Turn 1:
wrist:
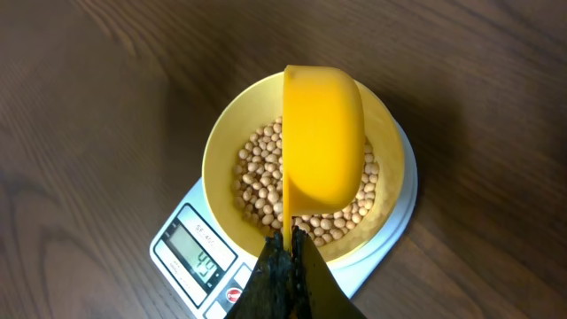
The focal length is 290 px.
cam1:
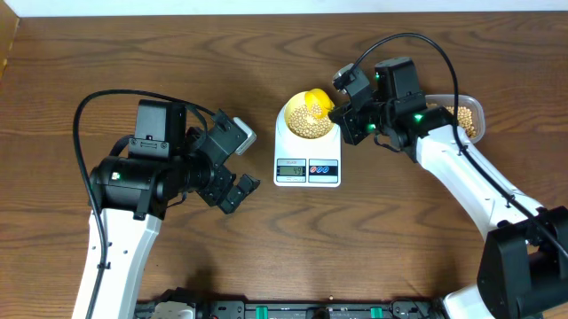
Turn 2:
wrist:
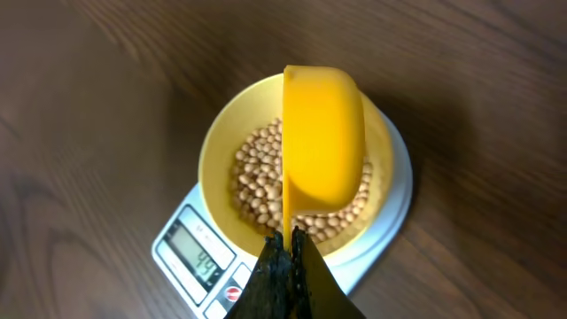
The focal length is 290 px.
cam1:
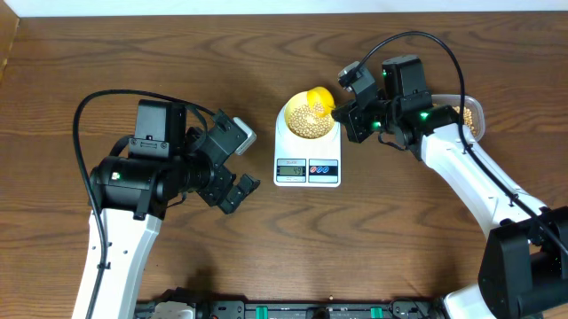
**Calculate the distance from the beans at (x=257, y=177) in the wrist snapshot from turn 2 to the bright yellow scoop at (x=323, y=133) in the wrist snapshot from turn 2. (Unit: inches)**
4.7

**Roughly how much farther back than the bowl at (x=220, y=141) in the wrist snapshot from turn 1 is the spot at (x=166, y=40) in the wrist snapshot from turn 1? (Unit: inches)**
6.0

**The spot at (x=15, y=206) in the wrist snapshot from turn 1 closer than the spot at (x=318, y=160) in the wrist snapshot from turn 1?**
No.

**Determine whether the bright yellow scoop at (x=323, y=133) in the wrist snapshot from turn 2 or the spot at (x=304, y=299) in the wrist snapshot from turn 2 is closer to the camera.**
spot at (x=304, y=299) in the wrist snapshot from turn 2

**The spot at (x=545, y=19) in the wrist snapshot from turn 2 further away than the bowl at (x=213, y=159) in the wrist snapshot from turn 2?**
Yes.

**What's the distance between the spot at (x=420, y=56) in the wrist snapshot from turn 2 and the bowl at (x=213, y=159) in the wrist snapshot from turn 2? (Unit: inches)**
8.0

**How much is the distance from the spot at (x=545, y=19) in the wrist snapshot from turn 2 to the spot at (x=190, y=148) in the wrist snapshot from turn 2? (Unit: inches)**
13.2

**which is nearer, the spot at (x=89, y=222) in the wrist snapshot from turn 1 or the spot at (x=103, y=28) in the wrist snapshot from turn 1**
spot at (x=89, y=222) in the wrist snapshot from turn 1

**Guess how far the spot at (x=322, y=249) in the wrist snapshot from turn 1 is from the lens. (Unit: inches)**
7.0

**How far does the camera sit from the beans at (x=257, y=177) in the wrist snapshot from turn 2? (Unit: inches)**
8.4

